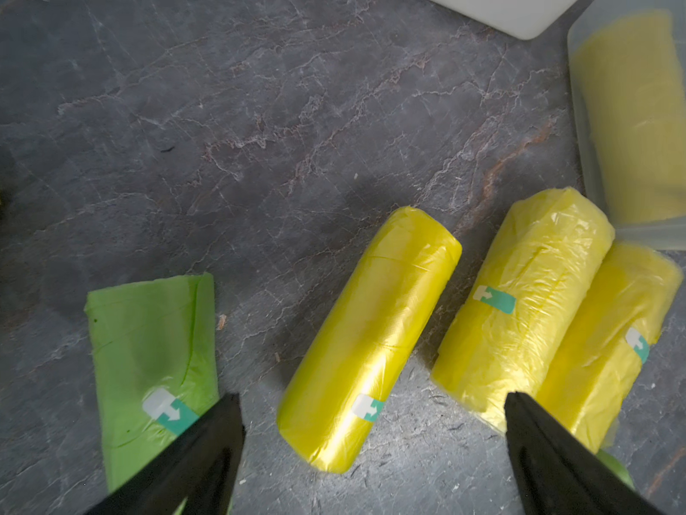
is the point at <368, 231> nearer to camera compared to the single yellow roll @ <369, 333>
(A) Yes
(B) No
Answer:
B
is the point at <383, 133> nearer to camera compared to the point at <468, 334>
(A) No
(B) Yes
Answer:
A
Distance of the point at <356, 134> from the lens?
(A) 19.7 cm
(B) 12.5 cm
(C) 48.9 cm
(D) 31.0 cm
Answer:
A
